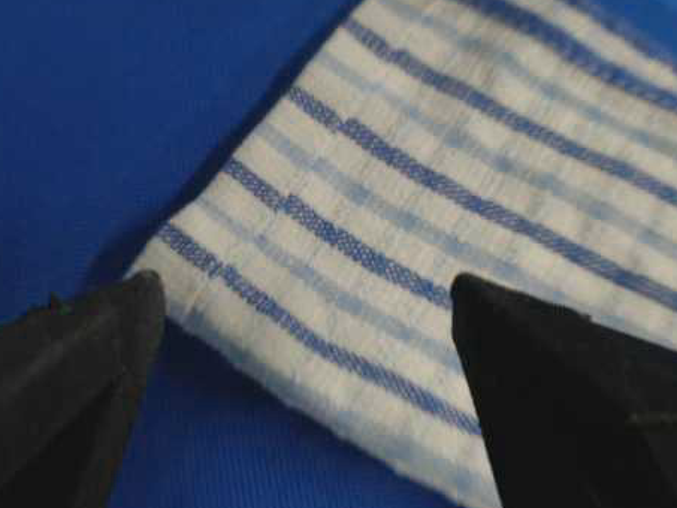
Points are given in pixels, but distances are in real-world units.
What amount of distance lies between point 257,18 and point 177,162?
0.049 m

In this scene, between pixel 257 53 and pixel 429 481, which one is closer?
pixel 429 481

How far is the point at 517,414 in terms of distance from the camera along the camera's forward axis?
0.451 feet

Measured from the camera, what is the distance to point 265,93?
9.70 inches

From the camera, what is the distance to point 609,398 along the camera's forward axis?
0.332 ft

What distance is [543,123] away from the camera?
0.820 feet

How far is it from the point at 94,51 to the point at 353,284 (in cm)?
9.2

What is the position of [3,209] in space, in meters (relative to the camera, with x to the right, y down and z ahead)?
(-0.080, -0.011, 0.224)

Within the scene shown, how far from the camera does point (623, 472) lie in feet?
0.307

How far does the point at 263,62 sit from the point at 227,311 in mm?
74

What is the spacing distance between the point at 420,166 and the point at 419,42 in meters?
0.038

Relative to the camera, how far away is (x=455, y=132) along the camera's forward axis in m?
0.245

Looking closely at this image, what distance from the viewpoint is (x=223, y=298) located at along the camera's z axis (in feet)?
0.703

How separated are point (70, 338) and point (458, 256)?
0.418 ft

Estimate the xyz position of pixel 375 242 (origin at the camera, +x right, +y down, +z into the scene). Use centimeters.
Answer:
(0.9, -0.3, 23.0)

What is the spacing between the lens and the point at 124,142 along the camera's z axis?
23.5 centimetres

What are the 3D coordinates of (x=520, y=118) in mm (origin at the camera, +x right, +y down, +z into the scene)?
(47, -35, 250)

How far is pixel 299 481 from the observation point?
204 millimetres

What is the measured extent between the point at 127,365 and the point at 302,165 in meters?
0.100
